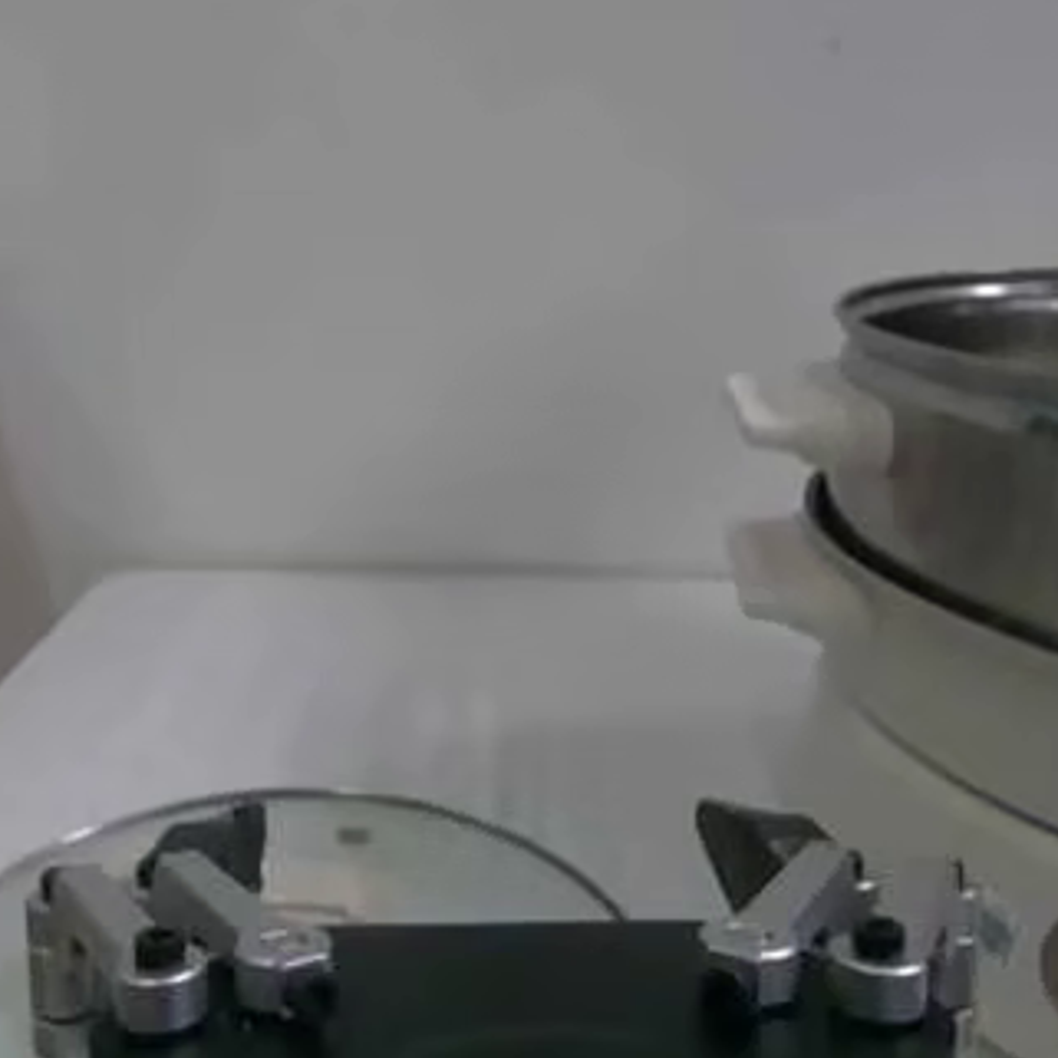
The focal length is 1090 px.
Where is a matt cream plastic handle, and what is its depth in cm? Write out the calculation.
Position in the image: (795, 588)
Opposite edges: (753, 618), (825, 560)
Span in pixels = sqrt((825 - 753)^2 + (618 - 560)^2) = 92 px
Actual span: about 3.1 cm
Depth = focal length * actual span / span in pixels = 1090 * 3.1 / 92 = 36.7 cm
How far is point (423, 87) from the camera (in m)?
0.630
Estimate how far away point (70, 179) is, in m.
0.667
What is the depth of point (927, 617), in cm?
31.4
